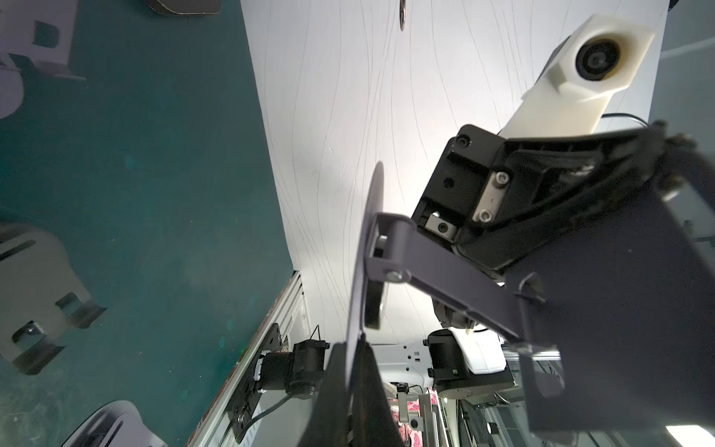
the spot at (x=326, y=296) vs the spot at (x=244, y=277), which is further away
Answer in JSON. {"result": "spot at (x=326, y=296)"}
Is it the spot at (x=583, y=108) or the spot at (x=175, y=155) that's farther from the camera? Answer in JSON. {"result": "spot at (x=175, y=155)"}
I need the actual distance from the spot at (x=583, y=108) to the spot at (x=244, y=277), not the on-screen one. I need it in centimetres. Answer in JSON. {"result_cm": 51.7}
how far away is the spot at (x=161, y=276) from the camera in this shot
I need it in centimetres. Answer in JSON. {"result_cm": 30.9}
Give me the depth of the spot at (x=549, y=163). I need it in centimetres. Answer in JSON. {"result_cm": 12.6}
What's the distance from my viewpoint to the spot at (x=210, y=294)? I need it in centimetres. Answer in JSON. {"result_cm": 39.3}
